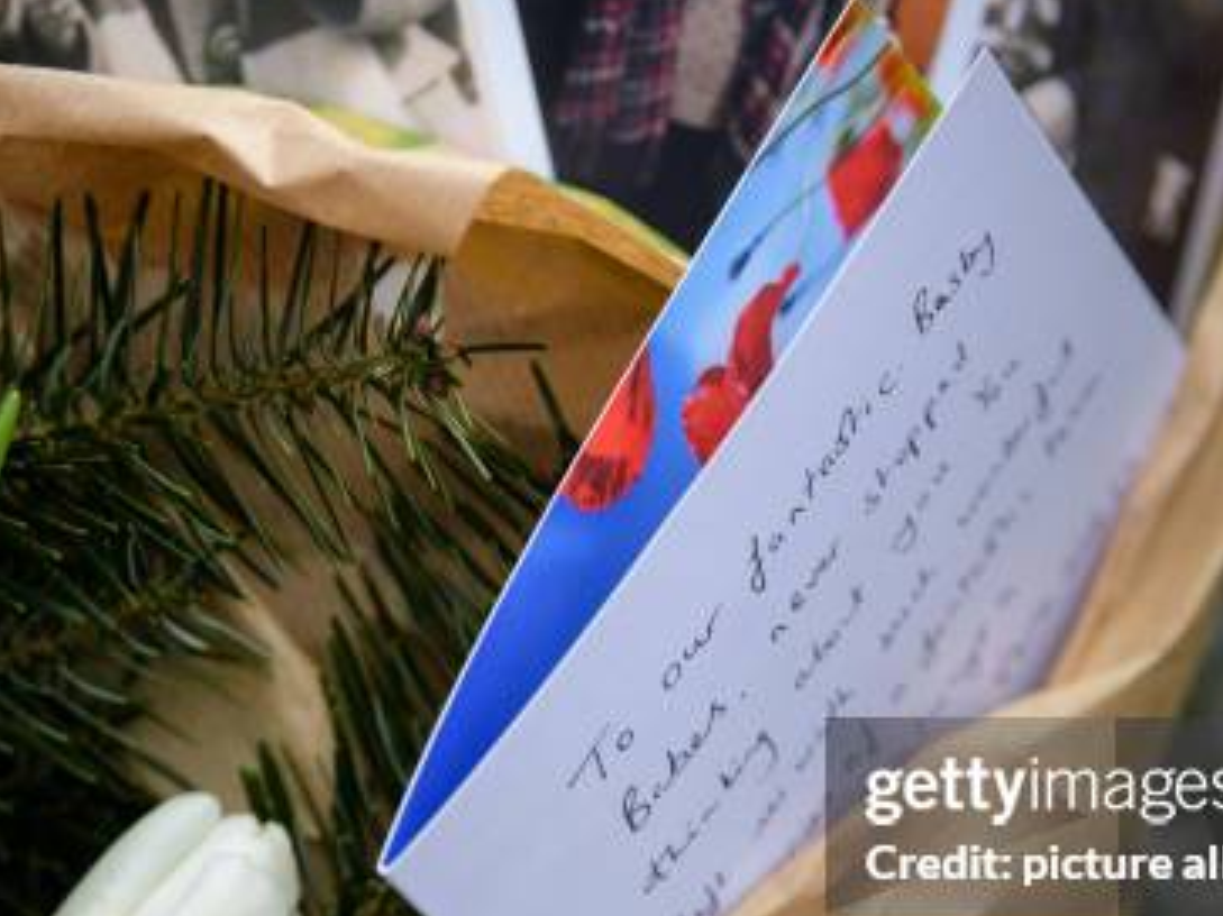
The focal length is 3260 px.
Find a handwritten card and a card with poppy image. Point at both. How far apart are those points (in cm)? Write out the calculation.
Handwritten card: at (806, 574), depth: about 51.6 cm
Card with poppy image: at (692, 375), depth: about 49.6 cm
Offset across the image: about 3.5 cm
Depth offset = 51.6 - 49.6 = 2.0 cm
Distance = sqrt(offset across the image^2 + depth offset^2) = sqrt(3.5^2 + 2.0^2) = 4.0 cm
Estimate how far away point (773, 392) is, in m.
0.498
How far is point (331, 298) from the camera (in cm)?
51.3
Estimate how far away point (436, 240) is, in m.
0.502
